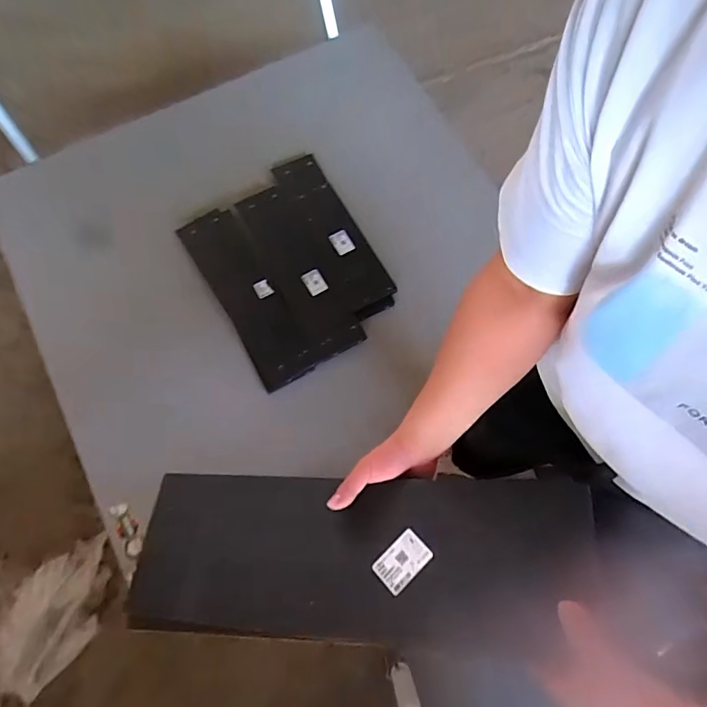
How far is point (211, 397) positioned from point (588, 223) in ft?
3.82

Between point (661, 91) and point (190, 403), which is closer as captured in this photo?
point (661, 91)

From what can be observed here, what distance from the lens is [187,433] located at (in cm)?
135.3

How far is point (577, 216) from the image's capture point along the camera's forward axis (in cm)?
31.3

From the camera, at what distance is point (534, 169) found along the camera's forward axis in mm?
336

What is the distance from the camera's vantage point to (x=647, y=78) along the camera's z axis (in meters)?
0.22

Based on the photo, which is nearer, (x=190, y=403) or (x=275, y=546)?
(x=275, y=546)

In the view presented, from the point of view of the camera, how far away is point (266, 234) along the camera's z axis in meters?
1.19

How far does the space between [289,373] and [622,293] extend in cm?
88.2

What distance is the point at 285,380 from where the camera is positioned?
1.09 m

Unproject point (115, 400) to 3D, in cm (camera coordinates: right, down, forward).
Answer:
(-64.3, 12.7, 127.9)

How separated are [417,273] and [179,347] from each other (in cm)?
63.1

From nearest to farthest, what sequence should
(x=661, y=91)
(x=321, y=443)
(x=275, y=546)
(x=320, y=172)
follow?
1. (x=661, y=91)
2. (x=275, y=546)
3. (x=320, y=172)
4. (x=321, y=443)

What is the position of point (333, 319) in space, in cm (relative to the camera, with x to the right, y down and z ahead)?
(-4.9, -8.0, 112.4)

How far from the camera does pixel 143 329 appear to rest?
118.4 cm

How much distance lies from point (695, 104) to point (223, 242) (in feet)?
3.52

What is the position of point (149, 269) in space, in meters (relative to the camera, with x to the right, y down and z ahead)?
(-0.454, -0.187, 1.057)

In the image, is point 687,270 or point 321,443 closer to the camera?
point 687,270

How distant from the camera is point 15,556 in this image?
4.719ft

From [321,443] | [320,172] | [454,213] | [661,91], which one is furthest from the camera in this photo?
[321,443]

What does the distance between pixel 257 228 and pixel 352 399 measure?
1.787ft

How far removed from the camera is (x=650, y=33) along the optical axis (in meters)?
0.21

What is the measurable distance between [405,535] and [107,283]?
3.121 feet
